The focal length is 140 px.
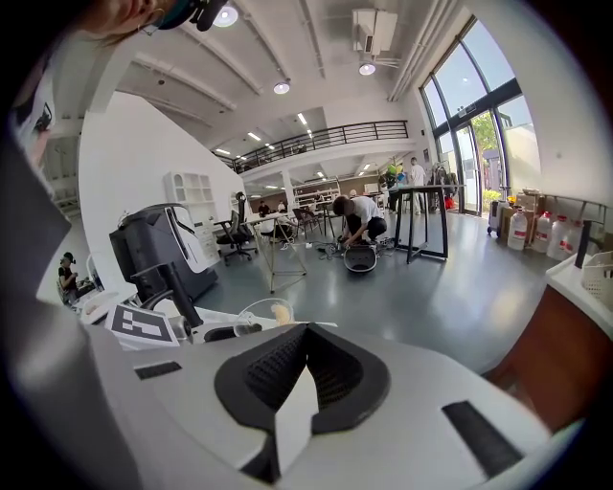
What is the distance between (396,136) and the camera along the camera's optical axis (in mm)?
4293

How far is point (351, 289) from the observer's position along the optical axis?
1.135m

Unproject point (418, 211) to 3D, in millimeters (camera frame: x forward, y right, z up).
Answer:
(3784, 3408, 1132)

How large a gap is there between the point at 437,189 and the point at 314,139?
5803mm

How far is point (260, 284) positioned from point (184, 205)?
2.247 metres

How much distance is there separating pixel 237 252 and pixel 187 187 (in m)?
1.667

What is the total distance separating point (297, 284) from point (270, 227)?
1.989 meters

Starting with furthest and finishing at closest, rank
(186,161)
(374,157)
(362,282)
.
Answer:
(374,157), (186,161), (362,282)

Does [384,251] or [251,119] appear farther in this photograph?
[251,119]

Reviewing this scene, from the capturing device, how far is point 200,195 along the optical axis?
2.522 meters

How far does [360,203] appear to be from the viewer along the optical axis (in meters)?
1.787

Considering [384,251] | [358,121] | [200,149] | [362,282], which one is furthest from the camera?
[358,121]

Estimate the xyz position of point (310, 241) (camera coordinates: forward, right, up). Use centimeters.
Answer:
(268.6, 4.4, 12.4)

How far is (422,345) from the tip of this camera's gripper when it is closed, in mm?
859

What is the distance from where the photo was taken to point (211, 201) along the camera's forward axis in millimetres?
2807

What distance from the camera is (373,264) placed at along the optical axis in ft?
4.323

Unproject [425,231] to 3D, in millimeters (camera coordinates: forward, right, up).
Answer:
(1508, 1468, 216)

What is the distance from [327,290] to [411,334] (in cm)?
71.3

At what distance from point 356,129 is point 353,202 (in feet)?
16.301

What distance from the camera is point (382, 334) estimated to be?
0.683m

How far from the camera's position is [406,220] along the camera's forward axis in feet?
10.001

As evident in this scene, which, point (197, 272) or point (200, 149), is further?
point (200, 149)

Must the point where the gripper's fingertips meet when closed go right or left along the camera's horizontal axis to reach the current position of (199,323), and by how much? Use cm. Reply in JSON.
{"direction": "left", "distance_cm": 26.6}

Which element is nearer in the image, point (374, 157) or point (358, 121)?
point (358, 121)

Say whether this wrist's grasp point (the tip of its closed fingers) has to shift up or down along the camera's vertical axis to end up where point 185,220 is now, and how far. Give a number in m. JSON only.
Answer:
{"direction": "up", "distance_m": 0.354}

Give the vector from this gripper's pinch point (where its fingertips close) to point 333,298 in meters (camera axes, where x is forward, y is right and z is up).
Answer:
(0.978, 0.205, -0.337)

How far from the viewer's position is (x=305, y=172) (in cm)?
626.0
